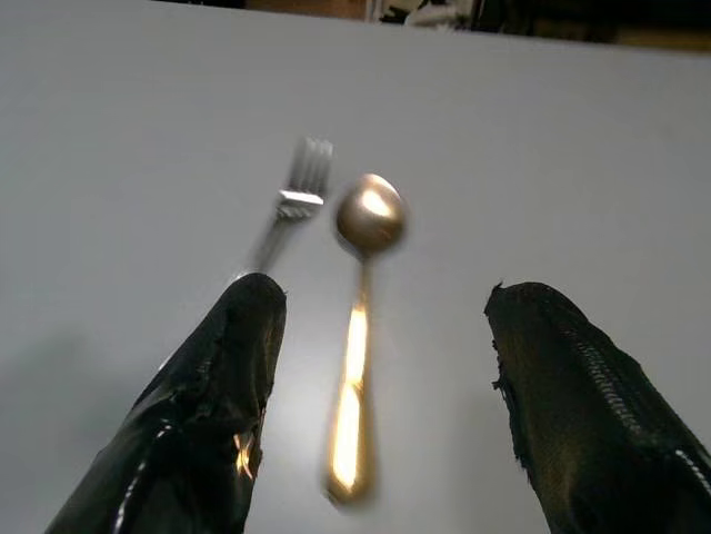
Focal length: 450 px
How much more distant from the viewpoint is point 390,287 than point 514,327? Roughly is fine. 117 millimeters
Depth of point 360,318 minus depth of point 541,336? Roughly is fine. 113 millimeters
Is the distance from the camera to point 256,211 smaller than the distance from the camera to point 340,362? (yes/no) No
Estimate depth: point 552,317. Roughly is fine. 80 millimeters
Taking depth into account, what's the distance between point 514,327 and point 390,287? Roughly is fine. 118 millimeters
